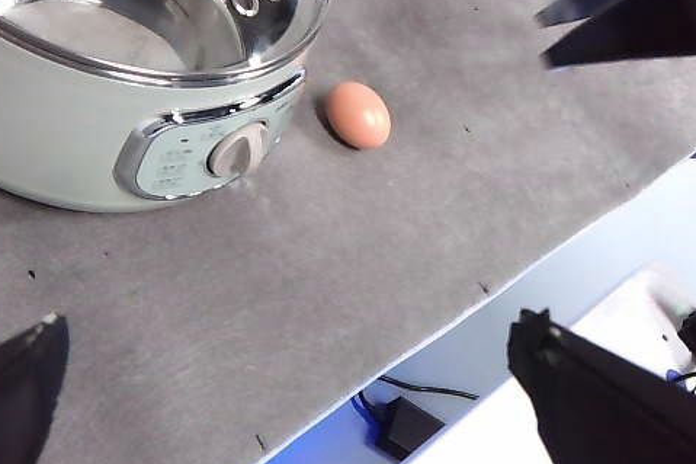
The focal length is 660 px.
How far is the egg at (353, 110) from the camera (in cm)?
54.1
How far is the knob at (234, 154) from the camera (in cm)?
37.4
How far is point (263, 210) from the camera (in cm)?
46.0
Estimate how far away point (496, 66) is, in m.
0.683
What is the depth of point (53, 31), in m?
0.450
